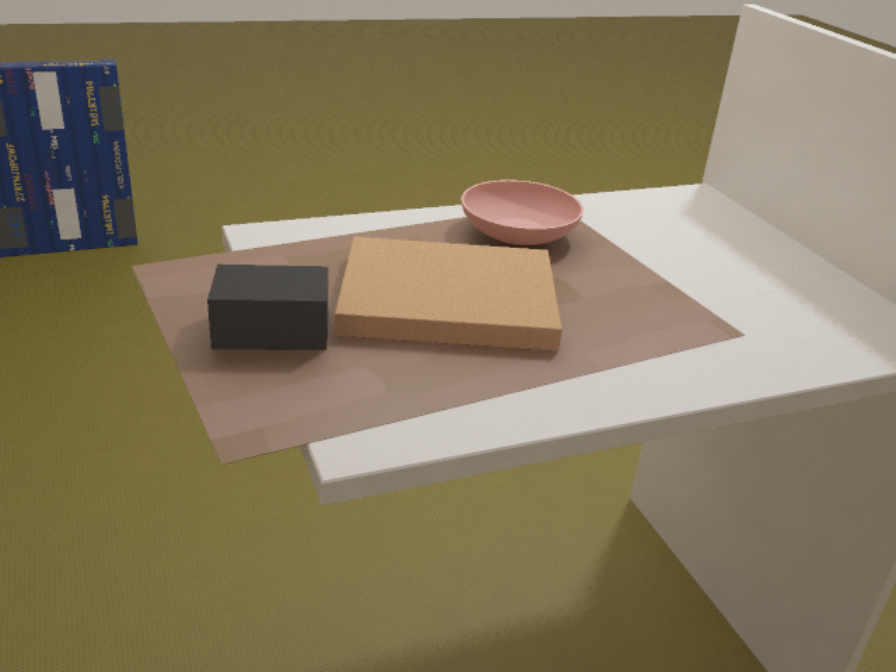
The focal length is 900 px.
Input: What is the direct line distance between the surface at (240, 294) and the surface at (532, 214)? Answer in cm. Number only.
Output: 51.4
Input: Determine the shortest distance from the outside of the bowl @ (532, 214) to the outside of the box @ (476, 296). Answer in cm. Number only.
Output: 2.7
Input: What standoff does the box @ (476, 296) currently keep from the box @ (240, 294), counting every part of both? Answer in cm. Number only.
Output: 0.8
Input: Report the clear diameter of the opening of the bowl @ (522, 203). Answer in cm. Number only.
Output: 16.2
